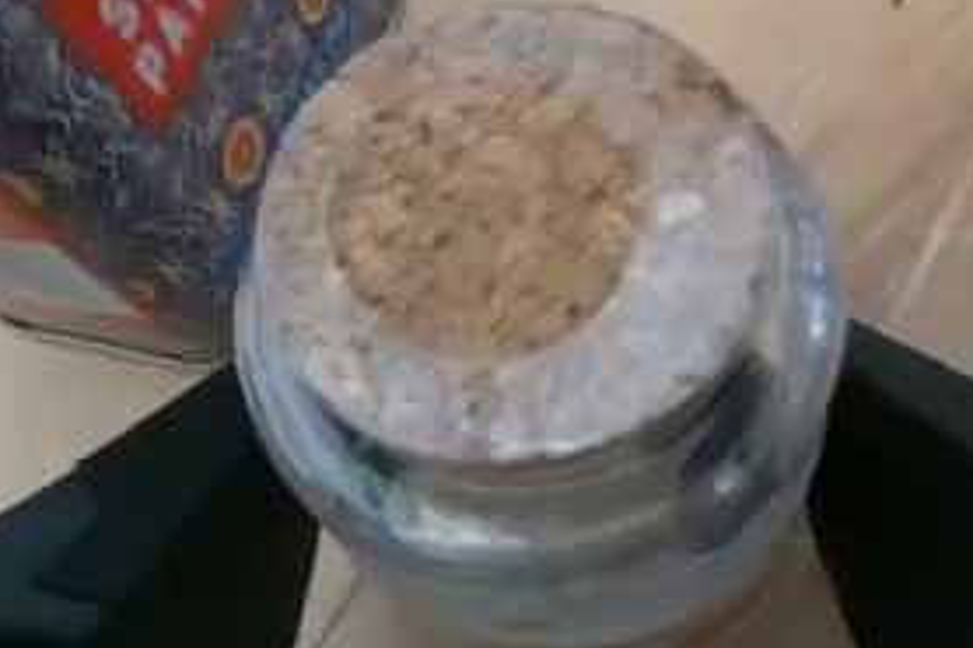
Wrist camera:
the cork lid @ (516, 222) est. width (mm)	33
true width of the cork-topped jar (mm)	44
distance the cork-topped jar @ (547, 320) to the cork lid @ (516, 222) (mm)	7
